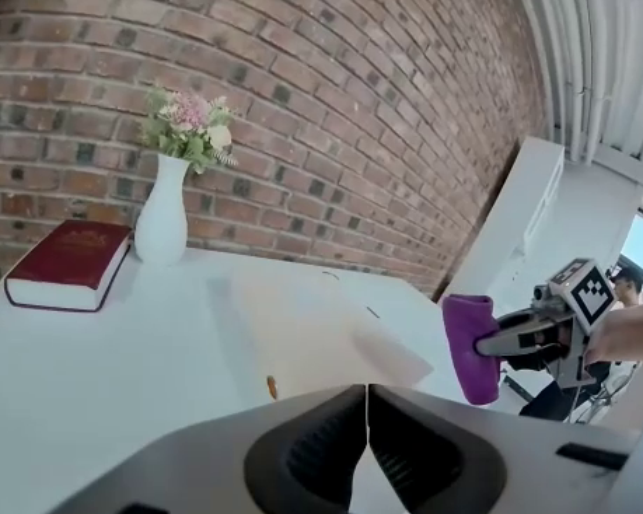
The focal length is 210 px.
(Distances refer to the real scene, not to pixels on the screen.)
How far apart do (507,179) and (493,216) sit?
0.905 ft

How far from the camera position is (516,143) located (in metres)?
1.02

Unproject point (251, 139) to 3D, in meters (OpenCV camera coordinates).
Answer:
(-0.174, -0.281, 0.491)

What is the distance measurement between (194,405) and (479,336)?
352 millimetres

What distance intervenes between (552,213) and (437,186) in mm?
1886

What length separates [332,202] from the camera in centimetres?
67.5

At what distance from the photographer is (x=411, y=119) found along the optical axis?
645 mm

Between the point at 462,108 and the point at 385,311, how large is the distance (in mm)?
927

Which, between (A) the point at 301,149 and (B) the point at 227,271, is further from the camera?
(A) the point at 301,149

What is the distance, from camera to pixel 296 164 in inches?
22.36

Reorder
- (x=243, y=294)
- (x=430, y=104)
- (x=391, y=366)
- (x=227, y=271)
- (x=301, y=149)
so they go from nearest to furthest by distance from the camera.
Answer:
1. (x=391, y=366)
2. (x=243, y=294)
3. (x=227, y=271)
4. (x=301, y=149)
5. (x=430, y=104)

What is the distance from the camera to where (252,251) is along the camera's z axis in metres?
0.62

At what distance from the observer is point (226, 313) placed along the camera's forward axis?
1.180ft

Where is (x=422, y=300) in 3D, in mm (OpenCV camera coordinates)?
(428, 183, 827)

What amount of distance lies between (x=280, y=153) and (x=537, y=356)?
660mm

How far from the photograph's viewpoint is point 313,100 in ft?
1.65

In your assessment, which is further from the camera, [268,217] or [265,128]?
[268,217]

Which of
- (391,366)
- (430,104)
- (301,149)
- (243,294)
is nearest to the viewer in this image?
(391,366)

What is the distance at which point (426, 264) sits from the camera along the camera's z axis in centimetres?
112.8

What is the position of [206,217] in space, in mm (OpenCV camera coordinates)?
(-289, -101, 526)

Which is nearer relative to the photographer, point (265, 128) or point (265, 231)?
point (265, 128)

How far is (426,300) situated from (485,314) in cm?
70.6

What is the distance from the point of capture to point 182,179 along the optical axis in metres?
0.39
